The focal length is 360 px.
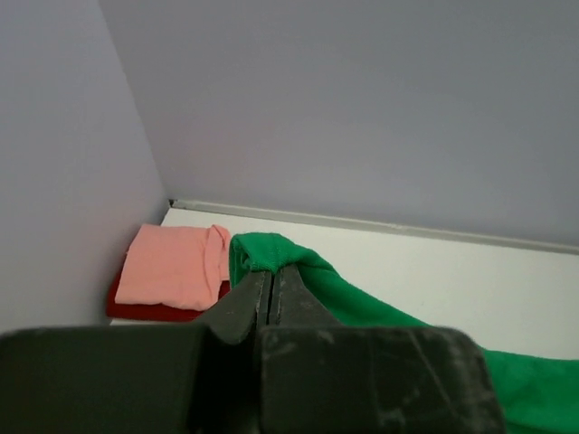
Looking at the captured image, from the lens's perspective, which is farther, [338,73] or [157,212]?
[157,212]

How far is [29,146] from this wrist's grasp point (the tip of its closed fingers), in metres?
0.536

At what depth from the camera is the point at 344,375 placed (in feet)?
0.103

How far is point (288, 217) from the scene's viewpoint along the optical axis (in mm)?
929

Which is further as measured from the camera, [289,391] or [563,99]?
[563,99]

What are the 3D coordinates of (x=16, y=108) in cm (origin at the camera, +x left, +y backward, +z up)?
(37.9, -48.2, 15.6)

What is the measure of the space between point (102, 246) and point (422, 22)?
2.365ft

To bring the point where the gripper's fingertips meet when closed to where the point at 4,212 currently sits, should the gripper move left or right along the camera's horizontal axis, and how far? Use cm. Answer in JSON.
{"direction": "left", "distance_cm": 39.0}

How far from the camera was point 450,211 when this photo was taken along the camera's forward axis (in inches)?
33.94

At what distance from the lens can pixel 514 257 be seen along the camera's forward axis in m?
0.853

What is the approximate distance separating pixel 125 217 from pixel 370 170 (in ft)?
1.841

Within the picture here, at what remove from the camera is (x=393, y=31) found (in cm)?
59.0

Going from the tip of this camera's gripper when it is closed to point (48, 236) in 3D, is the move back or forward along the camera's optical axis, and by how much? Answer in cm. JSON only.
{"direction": "forward", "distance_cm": 41.7}

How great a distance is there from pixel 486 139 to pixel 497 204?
19.3 cm

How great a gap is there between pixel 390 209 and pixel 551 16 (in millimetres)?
473

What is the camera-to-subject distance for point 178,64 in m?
0.691

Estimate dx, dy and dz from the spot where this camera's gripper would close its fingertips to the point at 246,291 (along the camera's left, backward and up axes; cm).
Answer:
(0.7, 4.7, -0.4)

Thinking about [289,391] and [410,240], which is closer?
[289,391]

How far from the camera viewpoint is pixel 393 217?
90.6 cm

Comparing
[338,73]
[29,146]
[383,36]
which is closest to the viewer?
[29,146]

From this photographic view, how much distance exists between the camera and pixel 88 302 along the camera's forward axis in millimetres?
685

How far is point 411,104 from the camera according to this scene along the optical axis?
2.228 feet

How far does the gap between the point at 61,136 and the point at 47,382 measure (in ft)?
2.165

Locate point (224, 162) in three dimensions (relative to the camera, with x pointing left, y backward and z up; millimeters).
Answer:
(162, -857, 145)

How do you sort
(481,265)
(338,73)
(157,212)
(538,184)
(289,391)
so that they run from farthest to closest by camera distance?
(157,212)
(481,265)
(538,184)
(338,73)
(289,391)

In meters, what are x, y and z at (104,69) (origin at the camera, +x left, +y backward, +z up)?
(0.350, -0.654, 0.286)

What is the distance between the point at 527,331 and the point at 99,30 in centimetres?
101.1
